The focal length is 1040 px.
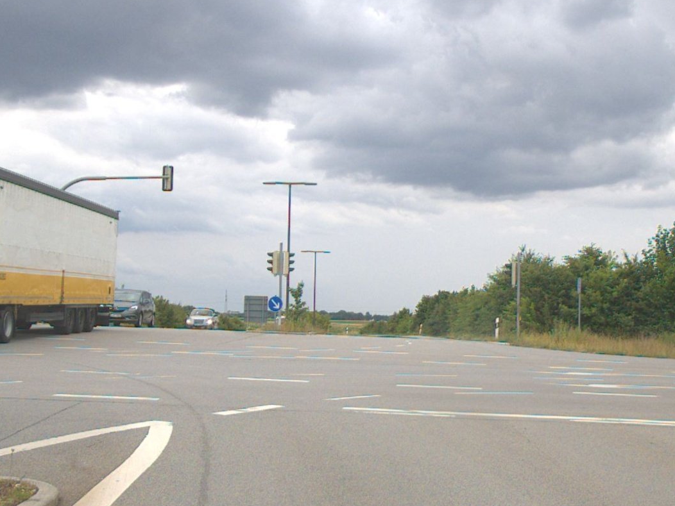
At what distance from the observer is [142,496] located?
7756 millimetres

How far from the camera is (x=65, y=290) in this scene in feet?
101

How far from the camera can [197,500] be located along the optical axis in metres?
7.65

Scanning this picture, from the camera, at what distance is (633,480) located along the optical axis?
9.05 meters

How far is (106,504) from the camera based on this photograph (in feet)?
24.2

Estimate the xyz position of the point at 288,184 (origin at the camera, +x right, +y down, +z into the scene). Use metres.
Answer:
(-2.33, -3.08, 49.26)

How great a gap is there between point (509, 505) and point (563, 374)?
1416 cm

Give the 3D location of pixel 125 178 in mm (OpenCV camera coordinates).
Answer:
(-8992, -2986, 44267)

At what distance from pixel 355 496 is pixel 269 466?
1439 mm

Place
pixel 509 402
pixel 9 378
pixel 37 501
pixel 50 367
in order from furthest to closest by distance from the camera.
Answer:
1. pixel 50 367
2. pixel 9 378
3. pixel 509 402
4. pixel 37 501

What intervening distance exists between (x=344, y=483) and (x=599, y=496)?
2.06 m

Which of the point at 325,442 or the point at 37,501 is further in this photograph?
the point at 325,442

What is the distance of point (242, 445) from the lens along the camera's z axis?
10245 millimetres

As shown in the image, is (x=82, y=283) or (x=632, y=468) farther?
(x=82, y=283)

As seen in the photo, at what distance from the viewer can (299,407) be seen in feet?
45.3

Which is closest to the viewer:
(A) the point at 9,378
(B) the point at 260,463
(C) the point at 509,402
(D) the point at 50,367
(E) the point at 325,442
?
(B) the point at 260,463

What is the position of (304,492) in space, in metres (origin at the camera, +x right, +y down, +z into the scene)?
(-0.26, 1.78, 8.02)

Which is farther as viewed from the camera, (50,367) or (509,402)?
(50,367)

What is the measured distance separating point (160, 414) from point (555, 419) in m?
5.07

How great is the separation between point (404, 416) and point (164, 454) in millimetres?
4397

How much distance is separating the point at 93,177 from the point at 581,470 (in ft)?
122

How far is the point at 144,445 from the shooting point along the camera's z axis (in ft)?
33.1

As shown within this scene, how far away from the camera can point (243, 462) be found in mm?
9367
